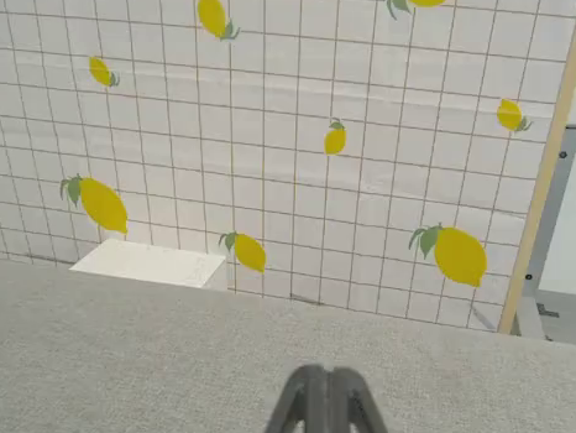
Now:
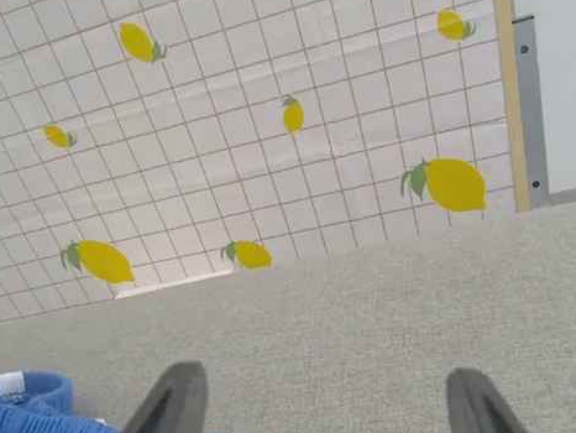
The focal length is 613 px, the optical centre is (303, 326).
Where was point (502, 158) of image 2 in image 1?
[510, 249]
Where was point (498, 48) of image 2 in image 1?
[543, 152]
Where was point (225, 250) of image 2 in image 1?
[225, 237]
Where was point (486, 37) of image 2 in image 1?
[536, 138]
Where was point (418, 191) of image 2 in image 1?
[424, 249]
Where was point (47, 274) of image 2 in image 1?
[41, 196]
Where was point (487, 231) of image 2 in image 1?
[494, 352]
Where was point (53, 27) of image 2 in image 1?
out of view
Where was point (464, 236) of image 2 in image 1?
[472, 349]
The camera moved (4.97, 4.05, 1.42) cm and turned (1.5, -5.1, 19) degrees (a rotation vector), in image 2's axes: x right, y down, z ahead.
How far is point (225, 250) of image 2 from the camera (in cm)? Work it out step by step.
Same point in image 1: (225, 237)
Lens distortion: small
Without the rotation = (225, 237) rotated by (-1.5, 5.1, -19) degrees = (257, 275)
Disparity in x = 257 - 225 = 32 px
Pixels from centre = 257 - 303 = -46 px
Depth = (focal length * move right - pixels from centre * move ahead) / disparity = (613 * 4.97 - (-46) * 1.42) / 32 = (3046.61 - (-65.32)) / 32 = 3111.93 / 32 = 97.2 cm
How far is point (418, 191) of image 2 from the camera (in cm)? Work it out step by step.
Same point in image 1: (424, 249)
Lens distortion: small
Without the rotation = (424, 249) rotated by (-1.5, 5.1, -19) degrees = (450, 219)
Disparity in x = 450 - 418 = 32 px
Pixels from centre = 450 - 303 = 147 px
Depth = (focal length * move right - pixels from centre * move ahead) / disparity = (613 * 4.97 - 147 * 1.42) / 32 = (3046.61 - 208.74) / 32 = 2837.87 / 32 = 88.7 cm
